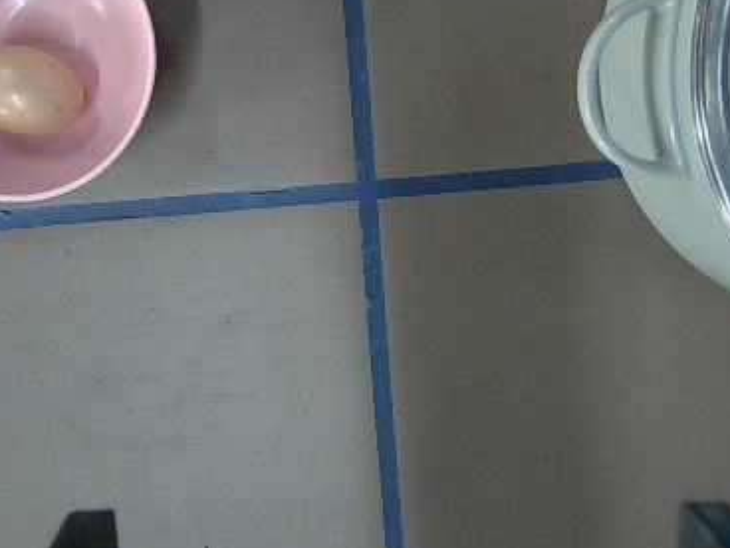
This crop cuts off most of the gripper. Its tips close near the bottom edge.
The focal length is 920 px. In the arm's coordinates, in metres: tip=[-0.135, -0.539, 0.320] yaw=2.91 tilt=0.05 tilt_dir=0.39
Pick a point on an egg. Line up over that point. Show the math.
Egg: at (20, 88)
Going straight down, the gripper lands at: (366, 228)
Offset right in the image ≈ -0.164 m
Offset up in the image ≈ 0.074 m
Image right, in the arm's axes = (cos(yaw), sin(yaw)) = (cos(2.91), sin(2.91)) = (-0.973, 0.230)
Image up, in the arm's axes = (-sin(yaw), cos(yaw)) = (-0.230, -0.973)
Move = offset right × image right + offset up × image up = -0.164 × (-0.973, 0.230) + 0.074 × (-0.230, -0.973) = (0.143, -0.110) m
Target = tip + move = (-0.135, -0.539) + (0.143, -0.110) = (0.008, -0.649) m
Length of the move = √(0.143² + (-0.110)²) = 0.180 m
Lined up before the move (within 0.02 m)? 0.180 ≥ 0.02, so no
